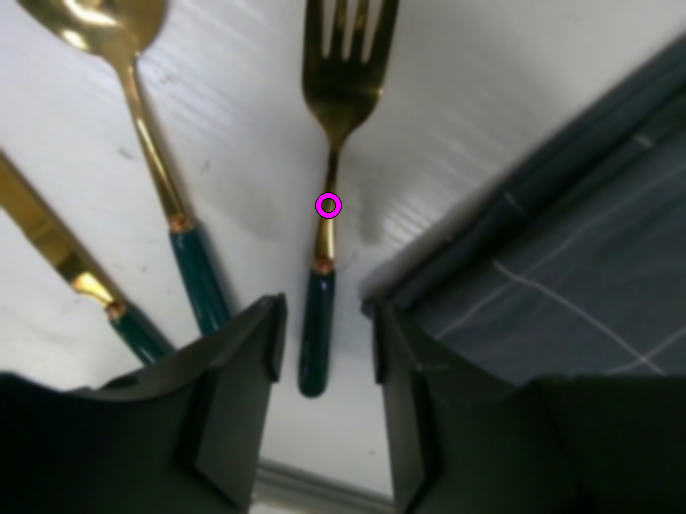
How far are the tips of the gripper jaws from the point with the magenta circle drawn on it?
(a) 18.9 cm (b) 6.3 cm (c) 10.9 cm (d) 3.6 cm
(d)
